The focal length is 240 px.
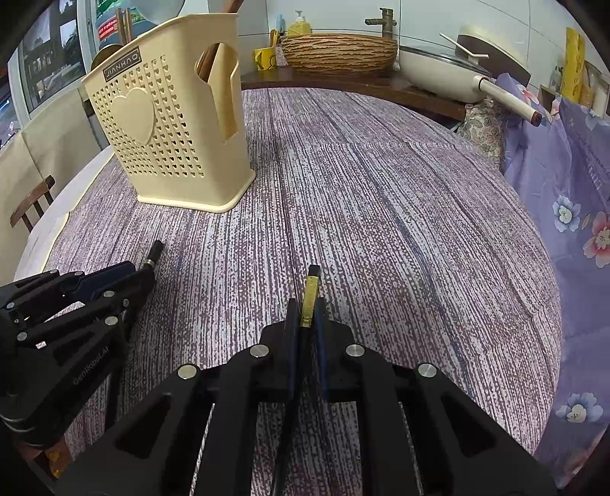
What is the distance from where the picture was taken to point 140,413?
40 millimetres

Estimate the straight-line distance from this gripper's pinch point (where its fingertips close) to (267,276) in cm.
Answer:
3.4

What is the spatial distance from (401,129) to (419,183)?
145 mm

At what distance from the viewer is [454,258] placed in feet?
0.483

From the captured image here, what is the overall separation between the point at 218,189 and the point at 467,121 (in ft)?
2.067

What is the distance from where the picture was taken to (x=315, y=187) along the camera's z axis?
200 millimetres

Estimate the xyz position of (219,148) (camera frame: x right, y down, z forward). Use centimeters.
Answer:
(-6.2, -7.1, 15.2)

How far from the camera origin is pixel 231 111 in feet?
0.490

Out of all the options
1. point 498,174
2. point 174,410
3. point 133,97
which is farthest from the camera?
point 498,174

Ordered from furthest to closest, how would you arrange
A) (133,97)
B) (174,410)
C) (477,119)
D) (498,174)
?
(477,119) > (498,174) > (133,97) > (174,410)

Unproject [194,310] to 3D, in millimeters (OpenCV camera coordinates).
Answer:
(-69, 40, 130)

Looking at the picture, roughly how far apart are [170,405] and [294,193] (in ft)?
0.578

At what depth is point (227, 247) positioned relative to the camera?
16.1cm

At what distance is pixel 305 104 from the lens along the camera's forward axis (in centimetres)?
35.9

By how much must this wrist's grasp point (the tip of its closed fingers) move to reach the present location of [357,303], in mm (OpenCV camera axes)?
(29, -3, 1)

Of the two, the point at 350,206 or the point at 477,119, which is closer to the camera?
the point at 350,206

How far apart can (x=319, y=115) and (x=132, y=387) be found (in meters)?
0.382

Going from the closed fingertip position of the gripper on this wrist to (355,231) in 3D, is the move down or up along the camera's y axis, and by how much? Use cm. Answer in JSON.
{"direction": "up", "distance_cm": 4.7}

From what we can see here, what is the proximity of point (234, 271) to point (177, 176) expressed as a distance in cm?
9.6

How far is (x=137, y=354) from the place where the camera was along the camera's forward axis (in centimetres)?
10.8

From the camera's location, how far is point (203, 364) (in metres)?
0.109

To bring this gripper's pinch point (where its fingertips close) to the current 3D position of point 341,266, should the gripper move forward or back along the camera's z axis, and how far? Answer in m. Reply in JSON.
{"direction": "forward", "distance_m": 0.019}

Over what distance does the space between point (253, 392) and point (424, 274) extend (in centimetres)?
12.5

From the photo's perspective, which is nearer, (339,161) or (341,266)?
(341,266)

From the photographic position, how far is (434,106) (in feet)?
1.490

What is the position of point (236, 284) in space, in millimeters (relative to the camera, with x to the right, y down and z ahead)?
(-43, 24, 142)
